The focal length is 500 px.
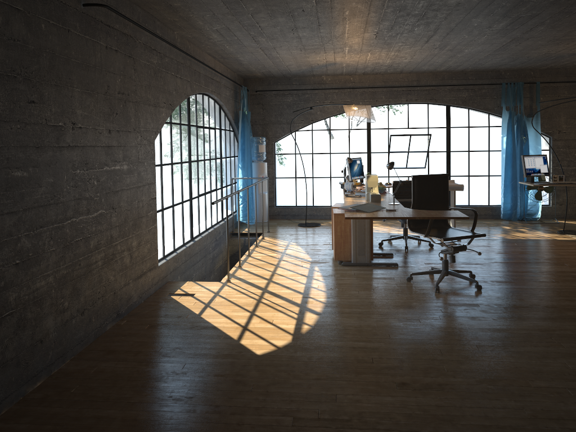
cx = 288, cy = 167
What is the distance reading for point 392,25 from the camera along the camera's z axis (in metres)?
5.03

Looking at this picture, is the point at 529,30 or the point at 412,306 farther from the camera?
the point at 529,30

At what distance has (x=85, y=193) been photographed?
3.31 meters

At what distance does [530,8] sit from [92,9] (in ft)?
12.1

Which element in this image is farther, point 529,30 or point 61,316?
point 529,30

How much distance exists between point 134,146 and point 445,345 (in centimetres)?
280

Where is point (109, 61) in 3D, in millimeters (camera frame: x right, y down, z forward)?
(-1326, -788, 3686)

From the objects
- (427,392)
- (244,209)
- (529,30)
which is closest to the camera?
(427,392)

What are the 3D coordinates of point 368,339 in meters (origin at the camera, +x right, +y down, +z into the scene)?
(0.54, 1.16, 3.35)

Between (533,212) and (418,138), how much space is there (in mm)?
11583

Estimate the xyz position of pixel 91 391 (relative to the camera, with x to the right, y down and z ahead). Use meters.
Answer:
(-1.06, 1.21, 2.69)

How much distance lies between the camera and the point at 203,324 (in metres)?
3.67

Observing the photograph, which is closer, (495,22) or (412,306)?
(412,306)

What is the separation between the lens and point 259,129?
8.84 m

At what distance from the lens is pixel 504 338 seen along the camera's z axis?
332 centimetres

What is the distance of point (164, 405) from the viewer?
2.54 metres

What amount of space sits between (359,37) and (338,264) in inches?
100

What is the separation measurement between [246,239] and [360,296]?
3.44m

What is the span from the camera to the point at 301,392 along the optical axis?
264 centimetres

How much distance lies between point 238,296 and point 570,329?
2567mm

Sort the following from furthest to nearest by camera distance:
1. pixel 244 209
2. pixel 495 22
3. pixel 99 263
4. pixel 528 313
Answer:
pixel 244 209 → pixel 495 22 → pixel 528 313 → pixel 99 263

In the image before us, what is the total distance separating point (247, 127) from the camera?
8.01 m

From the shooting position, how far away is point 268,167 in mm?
8860
